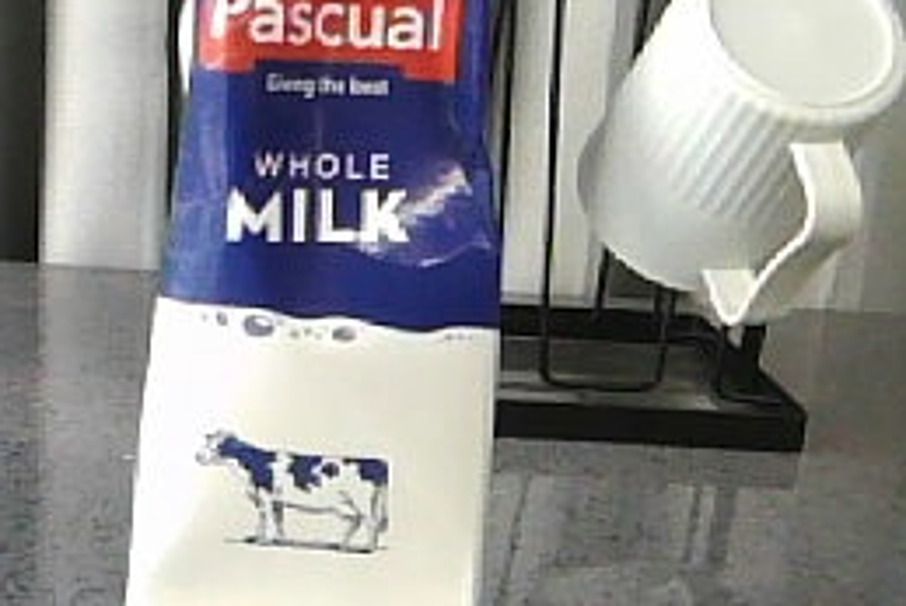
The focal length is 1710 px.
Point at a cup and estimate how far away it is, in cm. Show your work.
Pixel: (718, 162)
Opposite edges: (640, 56), (860, 186)
Apparent size = sqrt((860 - 640)**2 + (186 - 56)**2) = 256 px
Physical size ~ 8.4 cm
Depth = focal length * physical size / apparent size = 1710 * 8.4 / 256 = 56.1 cm
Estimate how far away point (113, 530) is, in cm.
49.0
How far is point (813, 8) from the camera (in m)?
0.537
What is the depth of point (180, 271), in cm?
32.0
